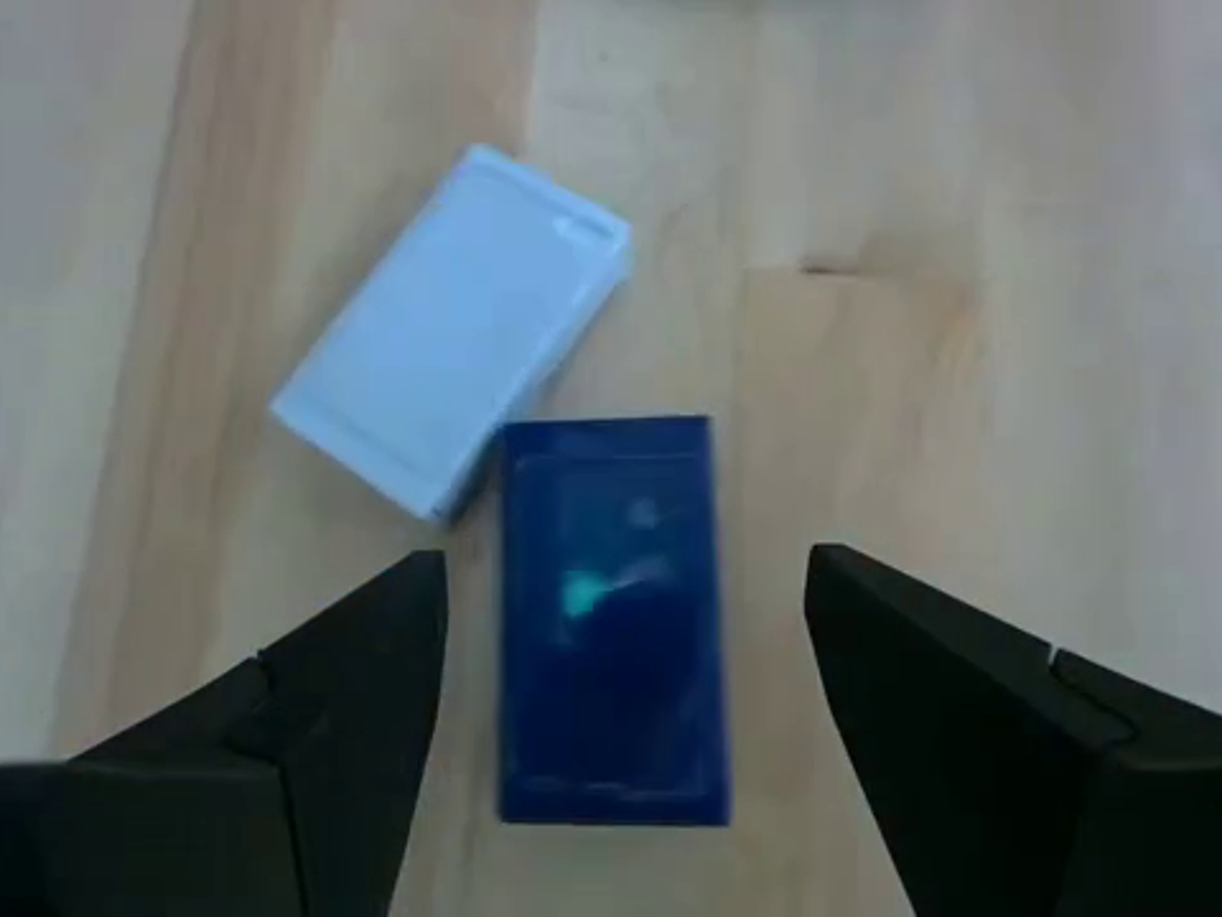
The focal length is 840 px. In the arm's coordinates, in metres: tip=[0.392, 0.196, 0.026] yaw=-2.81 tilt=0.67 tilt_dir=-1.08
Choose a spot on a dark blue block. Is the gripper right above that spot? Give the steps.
Dark blue block: pixel (609, 689)
Spot straight below the gripper: (656, 611)
Offset right in the image ≈ -0.008 m
Offset up in the image ≈ -0.011 m
Image right, in the arm's axes = (cos(yaw), sin(yaw)) = (cos(-2.81), sin(-2.81)) = (-0.946, -0.326)
Image up, in the arm's axes = (-sin(yaw), cos(yaw)) = (0.326, -0.946)
Move = offset right × image right + offset up × image up = -0.008 × (-0.946, -0.326) + (-0.011) × (0.326, -0.946) = (0.004, 0.013) m
Target = tip + move = (0.392, 0.196) + (0.004, 0.013) = (0.396, 0.209) m
Distance to move = √(0.004² + 0.013²) = 0.014 m
Lined up (within 0.02 m)? 0.014 < 0.02, so yes
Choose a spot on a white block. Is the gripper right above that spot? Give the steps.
White block: pixel (474, 306)
Spot straight below the gripper: (656, 611)
Offset right in the image ≈ -0.030 m
Offset up in the image ≈ 0.052 m
Image right, in the arm's axes = (cos(yaw), sin(yaw)) = (cos(-2.81), sin(-2.81)) = (-0.946, -0.326)
Image up, in the arm's axes = (-sin(yaw), cos(yaw)) = (0.326, -0.946)
Move = offset right × image right + offset up × image up = -0.030 × (-0.946, -0.326) + 0.052 × (0.326, -0.946) = (0.045, -0.039) m
Target = tip + move = (0.392, 0.196) + (0.045, -0.039) = (0.437, 0.157) m
Distance to move = √(0.045² + (-0.039)²) = 0.060 m
Lined up (within 0.02 m)? 0.060 ≥ 0.02, so no
